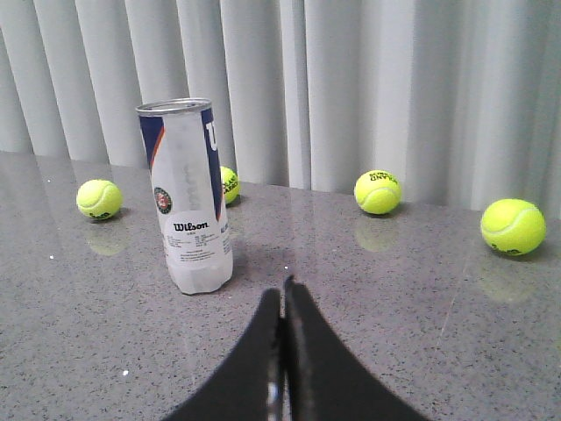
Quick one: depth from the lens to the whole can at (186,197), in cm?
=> 43.6 cm
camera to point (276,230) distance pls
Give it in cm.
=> 63.8 cm
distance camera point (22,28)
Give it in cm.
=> 99.3 cm
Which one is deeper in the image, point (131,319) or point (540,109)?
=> point (540,109)
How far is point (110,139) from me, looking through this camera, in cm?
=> 101.0 cm
